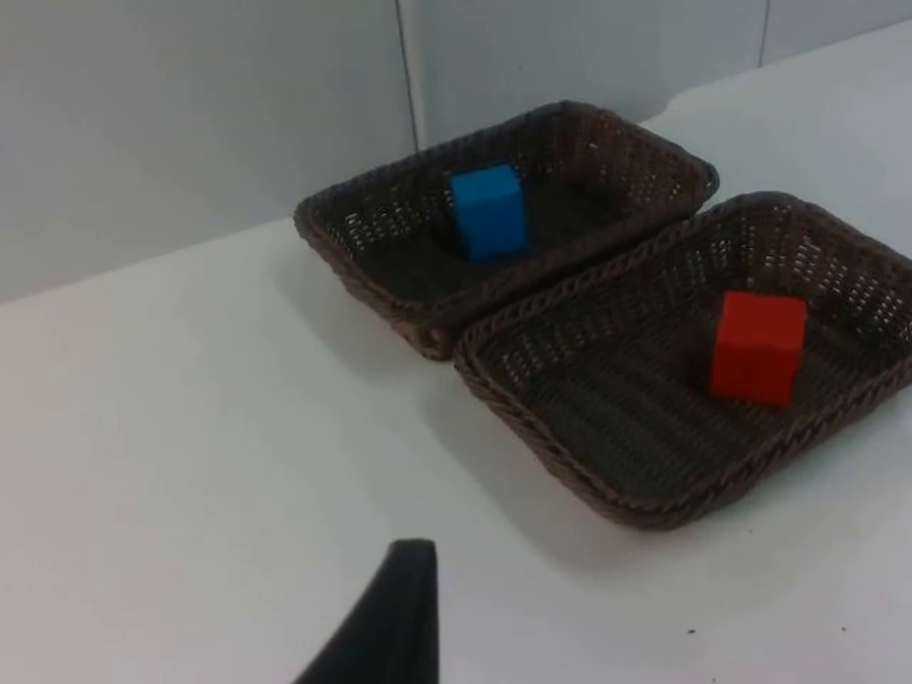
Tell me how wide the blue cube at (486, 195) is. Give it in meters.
0.049 meters or so.
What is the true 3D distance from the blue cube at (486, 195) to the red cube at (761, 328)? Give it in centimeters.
Just about 23.1 centimeters.
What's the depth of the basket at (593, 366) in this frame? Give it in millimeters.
Roughly 595 millimeters.
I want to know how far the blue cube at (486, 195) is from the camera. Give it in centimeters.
It's 66.1 centimeters away.
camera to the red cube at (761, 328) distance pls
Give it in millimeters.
537 millimeters, roughly.
